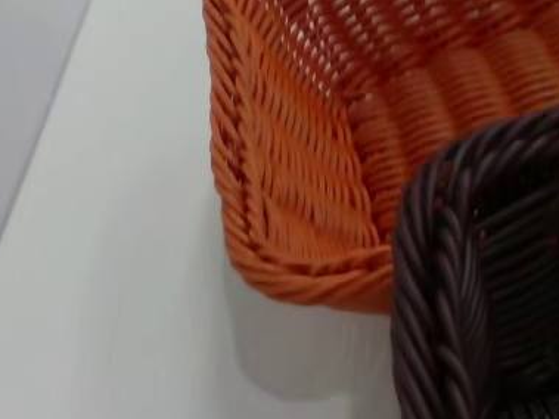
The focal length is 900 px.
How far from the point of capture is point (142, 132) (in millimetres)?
547

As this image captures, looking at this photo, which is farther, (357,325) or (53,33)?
(53,33)

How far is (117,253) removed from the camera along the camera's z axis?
0.496 m

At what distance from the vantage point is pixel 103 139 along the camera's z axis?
1.817 feet

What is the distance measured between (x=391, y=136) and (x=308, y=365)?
0.450ft

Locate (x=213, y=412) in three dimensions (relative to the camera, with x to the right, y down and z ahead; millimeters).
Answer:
(-31, 95, 415)

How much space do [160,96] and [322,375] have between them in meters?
0.231

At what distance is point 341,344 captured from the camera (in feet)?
1.363

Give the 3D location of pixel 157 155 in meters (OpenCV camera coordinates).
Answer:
(-0.073, -0.032, 0.532)

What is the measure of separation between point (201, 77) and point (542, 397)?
288 mm

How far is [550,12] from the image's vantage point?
0.487 metres

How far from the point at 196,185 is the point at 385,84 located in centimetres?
11.8

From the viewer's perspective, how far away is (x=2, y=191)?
53.7 cm

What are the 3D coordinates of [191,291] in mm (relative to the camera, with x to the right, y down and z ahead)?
(-46, 43, 463)

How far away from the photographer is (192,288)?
464 mm

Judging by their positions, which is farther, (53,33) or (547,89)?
(53,33)

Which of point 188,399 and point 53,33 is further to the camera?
point 53,33

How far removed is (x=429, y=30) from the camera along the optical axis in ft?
1.629

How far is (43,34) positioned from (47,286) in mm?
181

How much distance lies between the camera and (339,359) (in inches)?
16.19

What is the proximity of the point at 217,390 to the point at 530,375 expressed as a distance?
0.141 m
